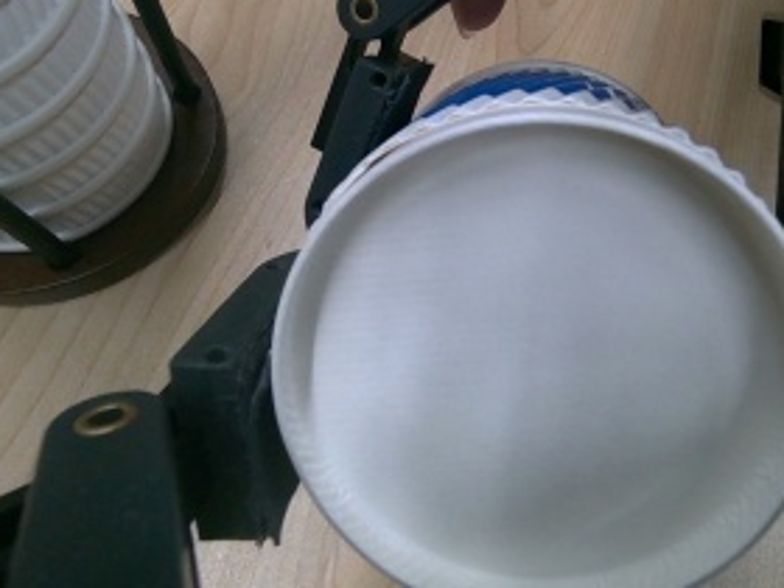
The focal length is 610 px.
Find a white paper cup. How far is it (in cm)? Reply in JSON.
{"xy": [553, 373], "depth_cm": 6.9}
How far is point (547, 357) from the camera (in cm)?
6.9
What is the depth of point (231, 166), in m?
0.204
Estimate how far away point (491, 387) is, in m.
0.070
